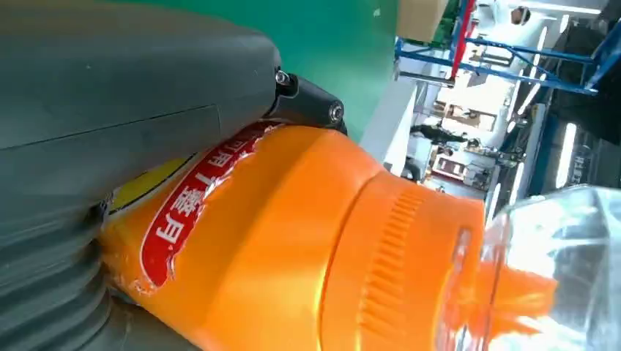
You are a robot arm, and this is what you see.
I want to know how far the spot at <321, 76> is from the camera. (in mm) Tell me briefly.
583 mm or so.

